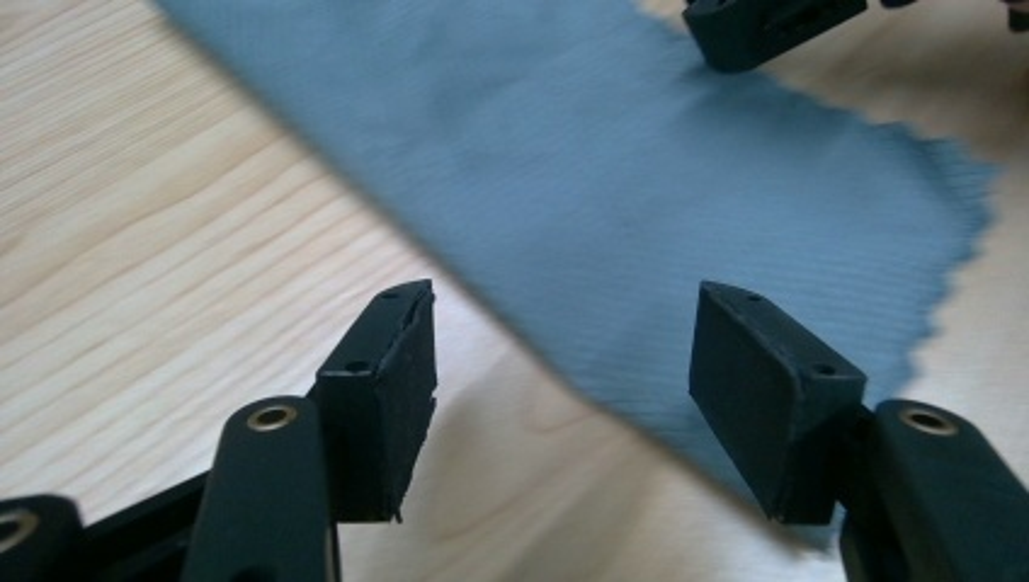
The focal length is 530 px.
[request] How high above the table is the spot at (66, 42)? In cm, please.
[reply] 0.0
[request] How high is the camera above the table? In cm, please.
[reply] 11.5
